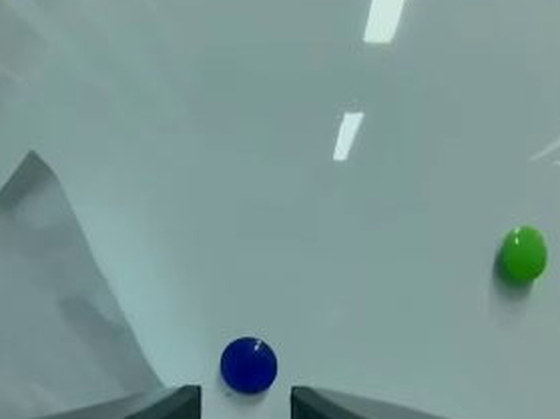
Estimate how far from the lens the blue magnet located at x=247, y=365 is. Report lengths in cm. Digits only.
15.0

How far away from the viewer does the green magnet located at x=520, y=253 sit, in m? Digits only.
0.130

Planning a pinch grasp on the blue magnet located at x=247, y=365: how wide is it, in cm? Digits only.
2.8

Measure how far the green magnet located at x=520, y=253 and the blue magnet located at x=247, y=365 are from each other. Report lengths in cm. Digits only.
16.0

